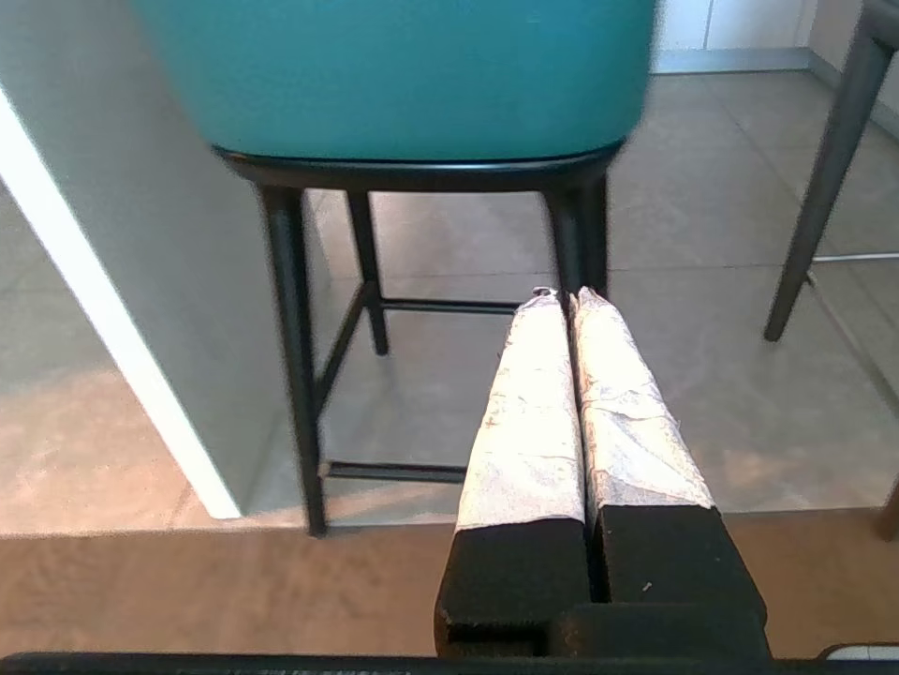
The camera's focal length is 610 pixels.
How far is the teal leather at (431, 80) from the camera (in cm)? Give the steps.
True size ≈ 34.2 cm
Endpoints: (171, 80), (646, 80)
Size in the image = 646 − 171 = 475 px
Depth = focal length × true size / size in the image = 610 × 34.2 / 475 = 43.9 cm
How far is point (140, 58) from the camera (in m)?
0.64
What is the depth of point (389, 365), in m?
1.09
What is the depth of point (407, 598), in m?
0.76
